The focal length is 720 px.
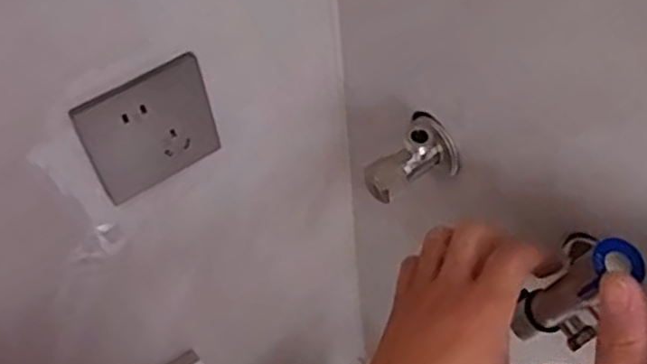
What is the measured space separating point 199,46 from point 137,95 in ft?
0.242

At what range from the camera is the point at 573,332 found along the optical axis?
419 mm

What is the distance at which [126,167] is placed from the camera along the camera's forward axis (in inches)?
18.84

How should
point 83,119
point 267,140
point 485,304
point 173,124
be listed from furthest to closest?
point 267,140 > point 173,124 > point 83,119 > point 485,304

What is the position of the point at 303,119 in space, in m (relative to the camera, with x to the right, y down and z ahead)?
(-0.016, -0.050, 0.574)

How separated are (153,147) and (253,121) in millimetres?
95

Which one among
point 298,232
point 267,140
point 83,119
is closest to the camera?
point 83,119

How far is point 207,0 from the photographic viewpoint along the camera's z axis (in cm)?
47.7

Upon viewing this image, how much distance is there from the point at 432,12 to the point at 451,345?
0.208m

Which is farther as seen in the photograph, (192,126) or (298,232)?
(298,232)

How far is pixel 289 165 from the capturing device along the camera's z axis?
23.41 inches

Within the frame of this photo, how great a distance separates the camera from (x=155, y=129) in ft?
1.558

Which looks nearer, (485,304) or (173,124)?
(485,304)

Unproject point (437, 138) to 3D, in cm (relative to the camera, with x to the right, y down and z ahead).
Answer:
(7.9, -3.0, 49.7)

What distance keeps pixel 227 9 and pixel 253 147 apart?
4.74 inches

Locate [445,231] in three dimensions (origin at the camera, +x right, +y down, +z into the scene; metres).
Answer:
(0.075, 0.030, 0.436)

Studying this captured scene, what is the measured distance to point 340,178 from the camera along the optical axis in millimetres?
631

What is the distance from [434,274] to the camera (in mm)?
424

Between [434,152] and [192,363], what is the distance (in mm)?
315

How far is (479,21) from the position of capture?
42.2 cm

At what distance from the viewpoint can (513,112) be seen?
426mm

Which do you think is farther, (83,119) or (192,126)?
(192,126)

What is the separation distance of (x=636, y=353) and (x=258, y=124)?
0.328 m
